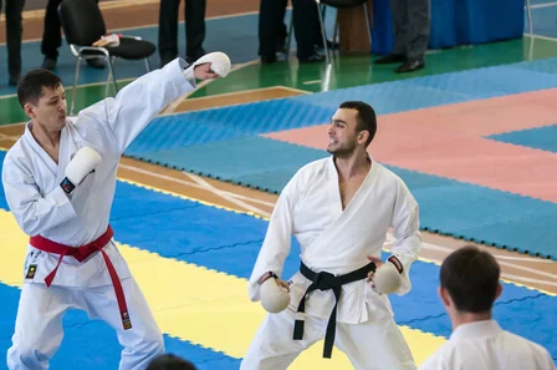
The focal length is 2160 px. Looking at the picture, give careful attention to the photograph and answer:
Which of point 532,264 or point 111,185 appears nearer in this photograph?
point 111,185

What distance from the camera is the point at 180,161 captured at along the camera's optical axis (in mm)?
17065

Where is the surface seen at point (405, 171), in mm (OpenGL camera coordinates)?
(962, 103, -16320)

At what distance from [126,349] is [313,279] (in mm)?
1038

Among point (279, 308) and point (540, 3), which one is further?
point (540, 3)

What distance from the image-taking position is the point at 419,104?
19.7 metres

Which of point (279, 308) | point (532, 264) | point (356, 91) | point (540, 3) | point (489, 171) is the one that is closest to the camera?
point (279, 308)

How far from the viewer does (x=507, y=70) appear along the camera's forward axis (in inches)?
862

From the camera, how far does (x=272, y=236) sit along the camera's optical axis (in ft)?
28.3

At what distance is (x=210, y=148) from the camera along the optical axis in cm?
1764

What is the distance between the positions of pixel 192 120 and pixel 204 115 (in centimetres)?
33

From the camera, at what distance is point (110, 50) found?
19.3 metres

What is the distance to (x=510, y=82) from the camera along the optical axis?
2107cm

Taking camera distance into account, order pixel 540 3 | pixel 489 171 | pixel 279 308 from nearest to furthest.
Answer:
pixel 279 308
pixel 489 171
pixel 540 3

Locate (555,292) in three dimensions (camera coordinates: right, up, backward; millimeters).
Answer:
(1561, -604, -12210)

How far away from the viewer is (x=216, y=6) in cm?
2868

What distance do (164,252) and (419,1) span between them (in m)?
8.93

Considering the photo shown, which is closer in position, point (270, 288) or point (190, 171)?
point (270, 288)

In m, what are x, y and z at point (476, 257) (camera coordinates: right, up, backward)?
(0.57, -0.21, -6.22)

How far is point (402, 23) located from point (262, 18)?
1452mm

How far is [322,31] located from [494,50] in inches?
78.6

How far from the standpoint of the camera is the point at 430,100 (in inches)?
787

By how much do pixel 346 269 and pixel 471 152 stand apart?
8.63m
